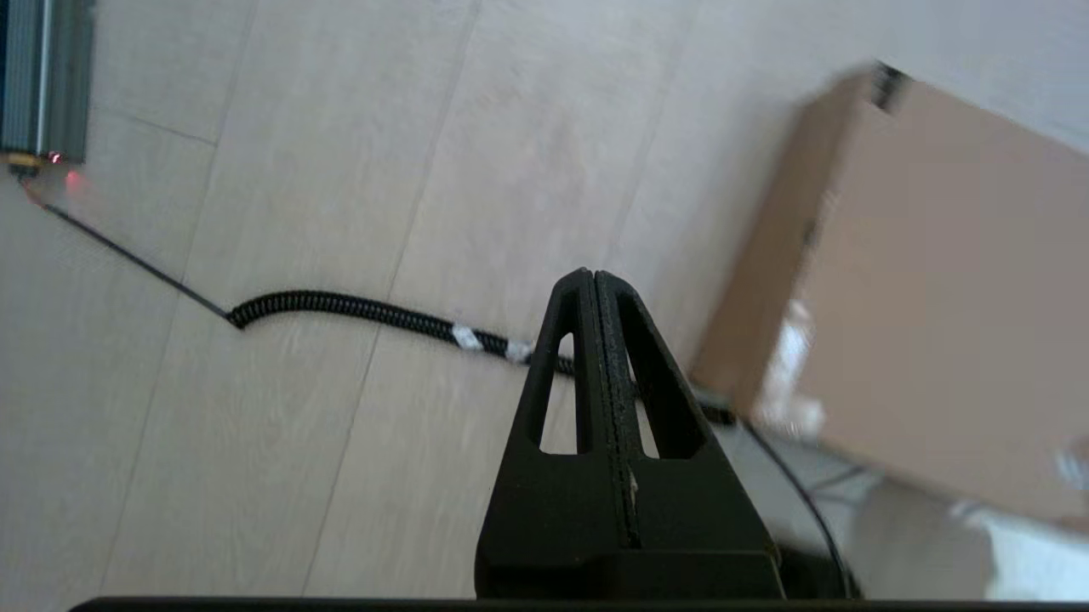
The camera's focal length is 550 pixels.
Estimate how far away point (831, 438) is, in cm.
43.1
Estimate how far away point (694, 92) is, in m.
0.528
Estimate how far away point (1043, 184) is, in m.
0.443
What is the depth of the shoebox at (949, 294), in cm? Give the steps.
Physical size: about 29.8 cm
Edges: (877, 466), (1020, 127)
Size in pixels = sqrt((1020 - 877)^2 + (466 - 127)^2) = 368 px
Depth = focal length * physical size / size in pixels = 550 * 29.8 / 368 = 44.5 cm
